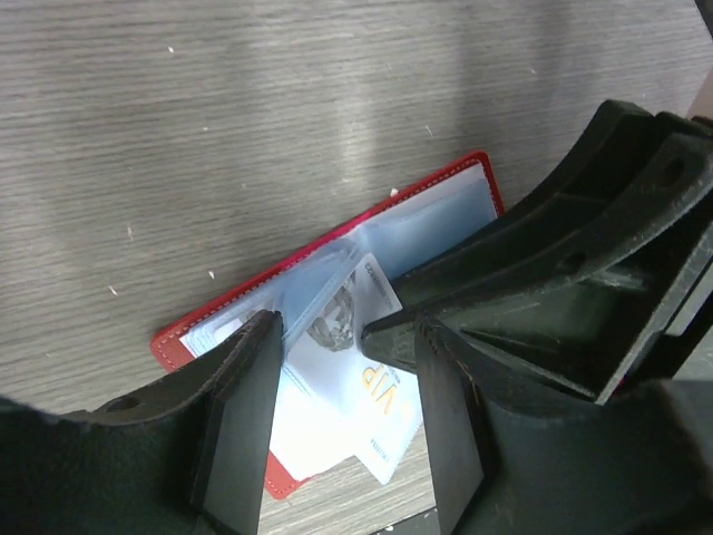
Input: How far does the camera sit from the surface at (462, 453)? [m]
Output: Looks like 0.084 metres.
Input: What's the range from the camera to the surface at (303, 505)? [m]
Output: About 0.223 metres from the camera.
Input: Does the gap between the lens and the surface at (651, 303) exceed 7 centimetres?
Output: Yes
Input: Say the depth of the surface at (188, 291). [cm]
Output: 16.7 centimetres, roughly.
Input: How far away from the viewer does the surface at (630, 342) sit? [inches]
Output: It's about 4.9 inches away.
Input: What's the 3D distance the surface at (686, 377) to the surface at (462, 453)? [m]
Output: I'd say 0.089 metres.
